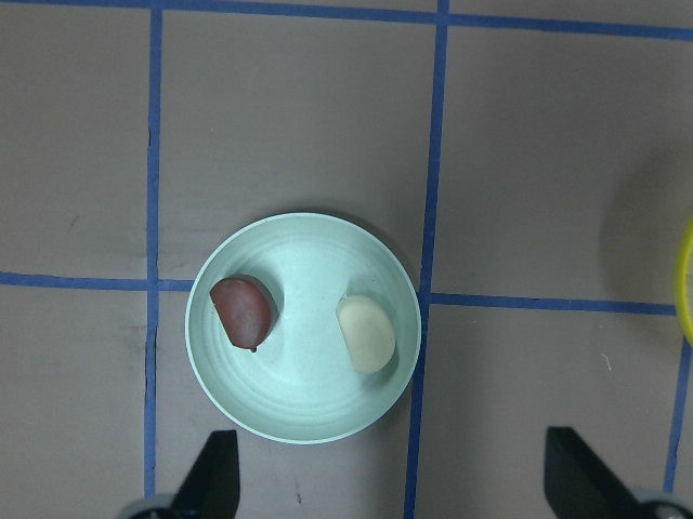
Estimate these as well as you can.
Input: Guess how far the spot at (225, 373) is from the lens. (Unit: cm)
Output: About 44.9 centimeters
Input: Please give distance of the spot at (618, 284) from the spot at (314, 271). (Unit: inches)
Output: About 10.8 inches
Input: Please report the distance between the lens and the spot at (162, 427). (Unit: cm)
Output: About 46.3 centimeters
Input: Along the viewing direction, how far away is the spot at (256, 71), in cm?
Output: About 43.0 centimeters
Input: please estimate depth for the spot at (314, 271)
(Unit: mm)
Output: About 446 millimeters
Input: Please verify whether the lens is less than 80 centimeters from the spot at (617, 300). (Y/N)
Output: Y
